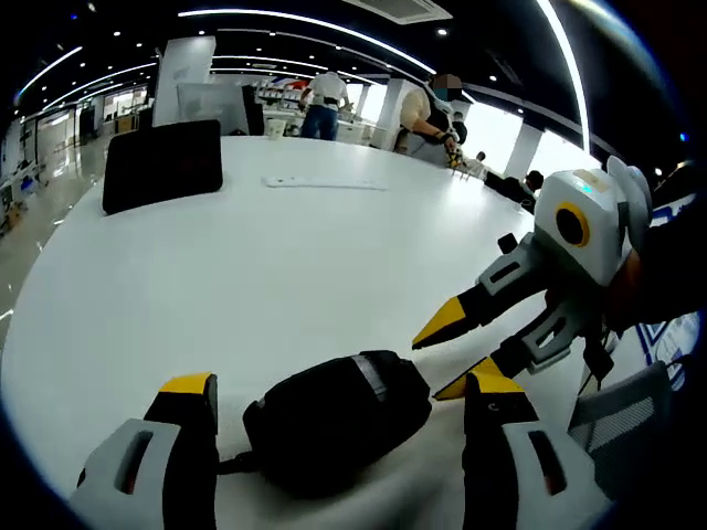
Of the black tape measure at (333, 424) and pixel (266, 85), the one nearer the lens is the black tape measure at (333, 424).
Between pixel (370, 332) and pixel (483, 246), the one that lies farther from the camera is pixel (483, 246).
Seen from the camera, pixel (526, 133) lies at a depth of 335.3 centimeters.
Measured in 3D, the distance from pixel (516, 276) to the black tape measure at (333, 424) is 15.7 centimeters.
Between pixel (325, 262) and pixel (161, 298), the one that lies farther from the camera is pixel (325, 262).
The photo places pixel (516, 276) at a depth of 14.1 centimeters.
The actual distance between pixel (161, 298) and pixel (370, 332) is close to 19.7 centimeters.
